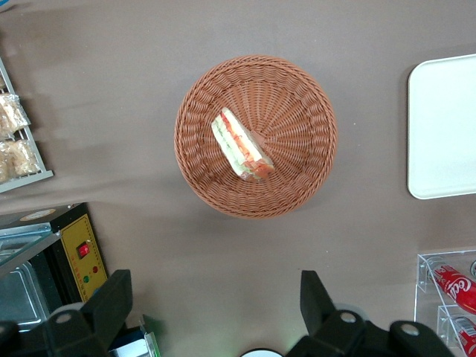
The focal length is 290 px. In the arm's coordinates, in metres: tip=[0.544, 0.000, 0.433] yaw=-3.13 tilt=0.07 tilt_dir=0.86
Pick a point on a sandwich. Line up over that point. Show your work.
Sandwich: pixel (241, 146)
Going straight down, the gripper lands at: (239, 174)
Error right in the picture: about 0.003 m
Error up in the picture: about 0.042 m
Picture right, in the arm's axes = (cos(yaw), sin(yaw)) = (cos(-3.13), sin(-3.13)) = (-1.000, -0.012)
Picture up, in the arm's axes = (-sin(yaw), cos(yaw)) = (0.012, -1.000)
Move = error right * picture right + error up * picture up = 0.003 * (-1.000, -0.012) + 0.042 * (0.012, -1.000) = (-0.002, -0.042) m
New position = tip + move = (0.544, 0.000) + (-0.002, -0.042) = (0.542, -0.042) m
Length of the move = sqrt((-0.002)^2 + (-0.042)^2) = 0.042 m
Lined up already (within 0.02 m)? 0.042 >= 0.02, so no
